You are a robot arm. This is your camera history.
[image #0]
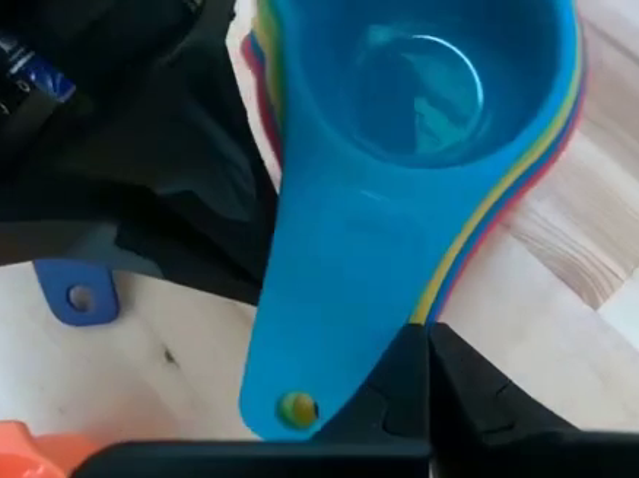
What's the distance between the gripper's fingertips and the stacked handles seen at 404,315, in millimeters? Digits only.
8
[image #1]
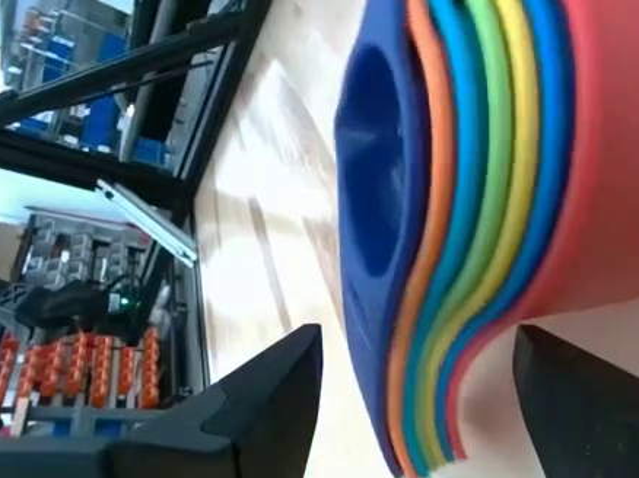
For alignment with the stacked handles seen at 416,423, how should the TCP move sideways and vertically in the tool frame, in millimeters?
left 1, down 17
